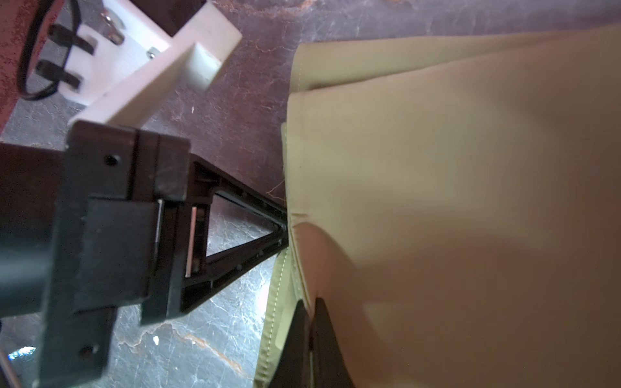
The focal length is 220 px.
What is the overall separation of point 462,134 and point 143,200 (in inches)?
5.71

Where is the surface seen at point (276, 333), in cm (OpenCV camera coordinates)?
(-1.9, 8.6, 13.8)

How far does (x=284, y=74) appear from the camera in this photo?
0.167m

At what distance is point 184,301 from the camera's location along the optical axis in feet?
0.296

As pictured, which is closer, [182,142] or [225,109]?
[182,142]

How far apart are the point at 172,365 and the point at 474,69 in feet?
0.928

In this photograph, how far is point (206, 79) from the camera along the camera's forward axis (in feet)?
0.372

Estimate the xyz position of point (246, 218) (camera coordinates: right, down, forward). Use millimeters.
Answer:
(-45, 21, 165)

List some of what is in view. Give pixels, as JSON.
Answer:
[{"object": "plain olive-green skirt", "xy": [437, 201]}]

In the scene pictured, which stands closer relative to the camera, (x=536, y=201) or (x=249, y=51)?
(x=536, y=201)

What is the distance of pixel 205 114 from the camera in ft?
0.612

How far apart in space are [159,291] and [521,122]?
184mm

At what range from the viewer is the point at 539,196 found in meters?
0.108

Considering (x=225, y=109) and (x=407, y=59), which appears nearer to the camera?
(x=407, y=59)

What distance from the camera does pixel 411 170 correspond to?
117 millimetres

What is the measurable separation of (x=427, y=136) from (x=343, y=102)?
50 millimetres

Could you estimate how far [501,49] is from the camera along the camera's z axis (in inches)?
4.78

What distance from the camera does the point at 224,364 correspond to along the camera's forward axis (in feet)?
0.525
